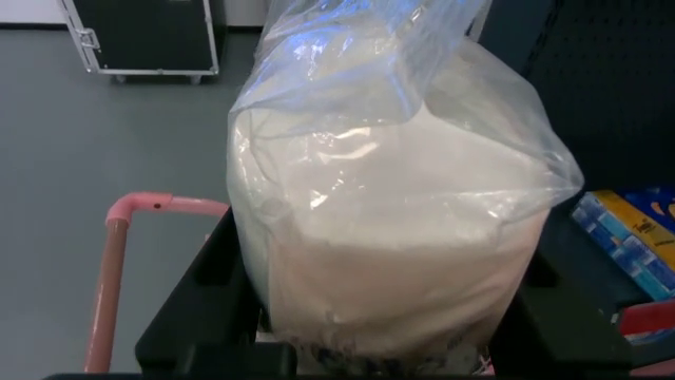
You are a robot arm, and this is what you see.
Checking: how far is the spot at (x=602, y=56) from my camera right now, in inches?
19.3 in
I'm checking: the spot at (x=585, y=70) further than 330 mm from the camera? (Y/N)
Y
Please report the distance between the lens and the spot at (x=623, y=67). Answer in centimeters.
50.0 cm
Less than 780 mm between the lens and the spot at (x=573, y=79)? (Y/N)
Y
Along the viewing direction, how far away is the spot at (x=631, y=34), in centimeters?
47.7 cm
